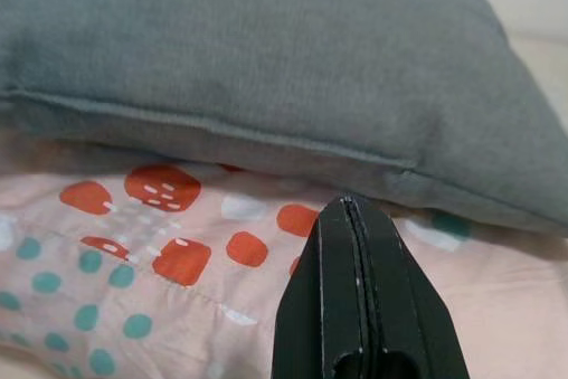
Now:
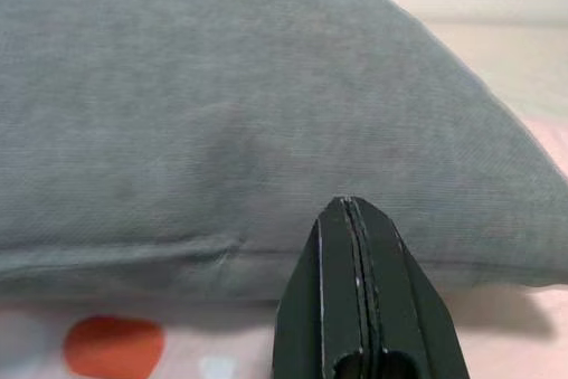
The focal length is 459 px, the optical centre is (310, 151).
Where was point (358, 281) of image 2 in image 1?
on the gripper
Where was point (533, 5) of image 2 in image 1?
[543, 25]
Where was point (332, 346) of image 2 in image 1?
on the gripper
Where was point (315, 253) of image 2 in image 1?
on the gripper
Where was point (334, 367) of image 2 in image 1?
on the gripper
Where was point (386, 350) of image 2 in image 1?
on the gripper
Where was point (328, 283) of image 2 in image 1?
on the gripper
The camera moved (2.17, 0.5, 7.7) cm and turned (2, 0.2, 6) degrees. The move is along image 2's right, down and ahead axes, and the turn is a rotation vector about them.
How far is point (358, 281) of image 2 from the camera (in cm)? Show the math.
In image 1: it moves with the camera, so can't triangulate
Estimated depth ≈ 7.7 cm
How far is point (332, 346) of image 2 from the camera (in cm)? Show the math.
In image 1: it moves with the camera, so can't triangulate
Estimated depth ≈ 6.7 cm
